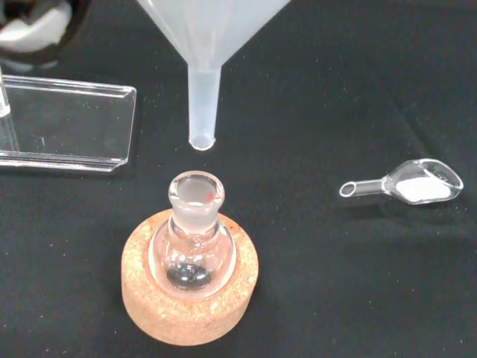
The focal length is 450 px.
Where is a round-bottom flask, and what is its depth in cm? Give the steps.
Position in the image: (192, 255)
Opposite edges: (162, 225), (235, 249)
Span in pixels = √((235 - 162)² + (249 - 225)²) = 77 px
Real span ≈ 4.3 cm
Depth = focal length · real span / span in pixels = 450 · 4.3 / 77 = 25.1 cm
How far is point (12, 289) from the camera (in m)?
0.263
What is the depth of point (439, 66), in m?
0.547
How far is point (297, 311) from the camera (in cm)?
28.4
